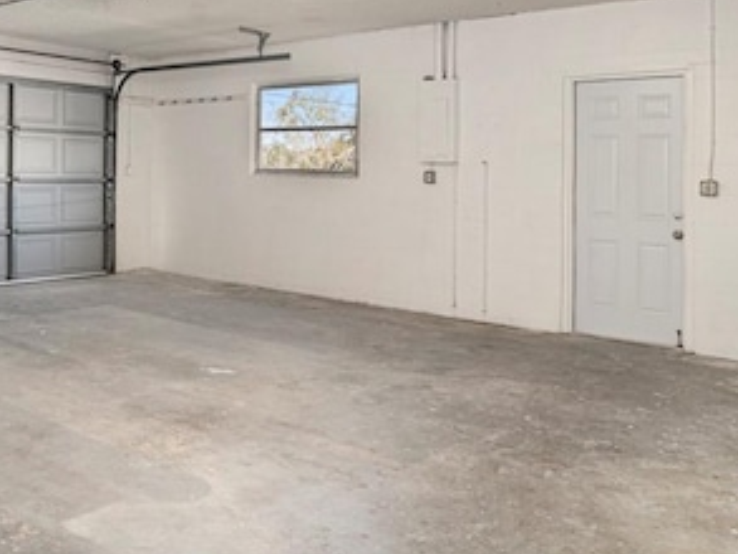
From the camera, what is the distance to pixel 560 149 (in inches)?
257

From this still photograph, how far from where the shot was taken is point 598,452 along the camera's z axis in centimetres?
388

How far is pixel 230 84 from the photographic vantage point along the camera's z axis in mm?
8679

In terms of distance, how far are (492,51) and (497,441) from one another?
4009 mm

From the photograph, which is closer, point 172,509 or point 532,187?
point 172,509

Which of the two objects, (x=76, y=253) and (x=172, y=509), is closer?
(x=172, y=509)

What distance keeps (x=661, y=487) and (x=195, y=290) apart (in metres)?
5.56

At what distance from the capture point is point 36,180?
323 inches

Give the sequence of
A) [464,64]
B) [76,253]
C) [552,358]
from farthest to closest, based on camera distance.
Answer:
1. [76,253]
2. [464,64]
3. [552,358]

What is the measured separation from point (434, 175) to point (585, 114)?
1.41 metres

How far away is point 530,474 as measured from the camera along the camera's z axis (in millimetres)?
3523

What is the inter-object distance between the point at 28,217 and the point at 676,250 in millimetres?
6398

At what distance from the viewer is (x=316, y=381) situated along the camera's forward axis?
15.8ft

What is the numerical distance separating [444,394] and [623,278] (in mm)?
2398

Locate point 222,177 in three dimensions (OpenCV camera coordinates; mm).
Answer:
(-1740, -1177, 8828)

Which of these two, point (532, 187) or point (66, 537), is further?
point (532, 187)

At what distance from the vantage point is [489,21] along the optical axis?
6.79m

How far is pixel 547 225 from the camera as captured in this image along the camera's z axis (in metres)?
6.67

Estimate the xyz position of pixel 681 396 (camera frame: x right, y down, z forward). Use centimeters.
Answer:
(175, 66, 495)

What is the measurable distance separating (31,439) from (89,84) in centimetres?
616

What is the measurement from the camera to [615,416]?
4.47 metres

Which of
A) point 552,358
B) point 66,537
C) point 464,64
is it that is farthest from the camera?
point 464,64

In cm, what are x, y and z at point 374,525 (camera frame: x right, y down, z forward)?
(-1, 89, 292)
